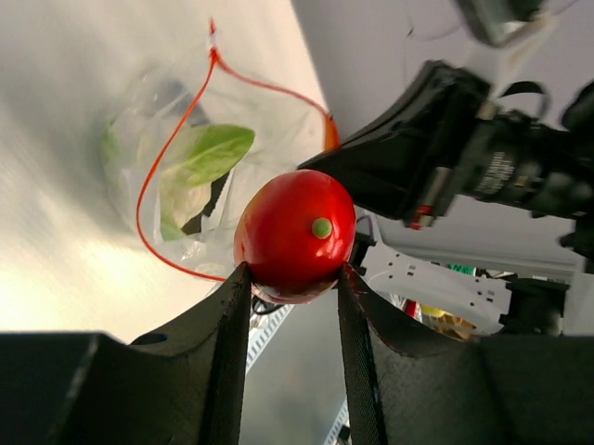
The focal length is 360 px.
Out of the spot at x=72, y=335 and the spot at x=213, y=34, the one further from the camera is the spot at x=213, y=34.
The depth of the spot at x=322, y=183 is 0.136 metres.
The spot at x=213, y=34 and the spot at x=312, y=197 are 0.436 metres apart.
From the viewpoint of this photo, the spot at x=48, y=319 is 0.341 metres away.
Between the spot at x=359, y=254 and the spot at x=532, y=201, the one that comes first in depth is the spot at x=532, y=201.
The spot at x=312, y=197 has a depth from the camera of 0.129 metres.
